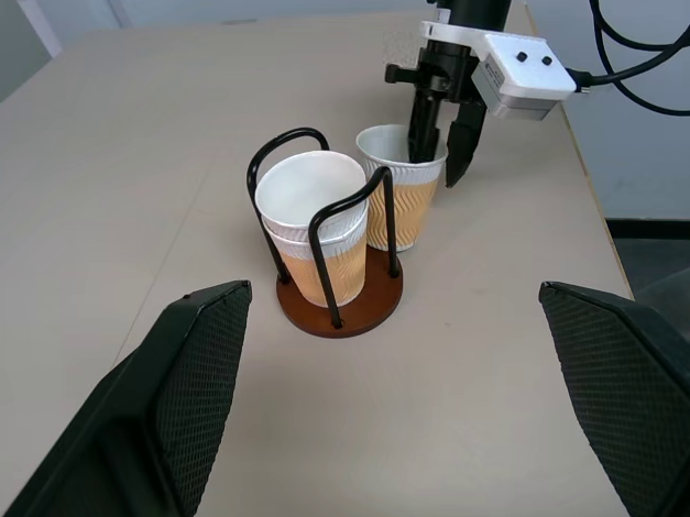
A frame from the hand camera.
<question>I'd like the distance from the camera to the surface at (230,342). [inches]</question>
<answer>3.6 inches.</answer>
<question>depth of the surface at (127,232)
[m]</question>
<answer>0.430 meters.</answer>
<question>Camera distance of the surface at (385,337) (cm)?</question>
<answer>32.2 centimeters.</answer>
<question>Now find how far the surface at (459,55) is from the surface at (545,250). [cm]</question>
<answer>17.1 centimeters.</answer>
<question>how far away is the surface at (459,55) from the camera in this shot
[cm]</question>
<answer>28.2 centimeters.</answer>
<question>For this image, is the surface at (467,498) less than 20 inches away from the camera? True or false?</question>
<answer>True.</answer>
